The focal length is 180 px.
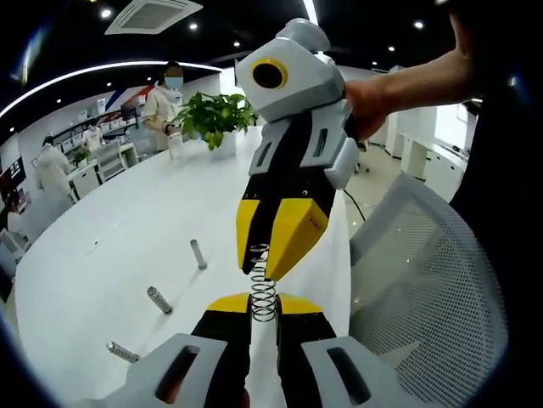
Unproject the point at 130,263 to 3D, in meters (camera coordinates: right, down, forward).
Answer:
(-0.281, 0.104, 0.278)

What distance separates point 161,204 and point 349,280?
51.4 cm

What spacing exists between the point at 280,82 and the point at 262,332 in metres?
0.262

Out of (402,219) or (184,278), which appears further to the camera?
(184,278)

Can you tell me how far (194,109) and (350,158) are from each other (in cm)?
74.9

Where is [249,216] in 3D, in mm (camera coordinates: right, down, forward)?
(-11, 3, 115)

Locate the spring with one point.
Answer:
(264, 286)

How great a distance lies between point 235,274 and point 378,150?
5513 mm

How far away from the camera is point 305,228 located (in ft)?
0.304

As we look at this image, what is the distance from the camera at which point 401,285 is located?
7.96 inches

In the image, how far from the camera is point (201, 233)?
1.181ft

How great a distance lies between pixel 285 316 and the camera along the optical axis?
0.077 metres

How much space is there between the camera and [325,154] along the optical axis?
0.099 m

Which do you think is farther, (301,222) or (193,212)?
(193,212)

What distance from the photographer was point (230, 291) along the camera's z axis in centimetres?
24.6

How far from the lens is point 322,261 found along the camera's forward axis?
0.942ft

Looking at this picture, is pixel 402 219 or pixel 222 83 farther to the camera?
pixel 222 83

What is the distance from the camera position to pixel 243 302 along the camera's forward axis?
92 millimetres
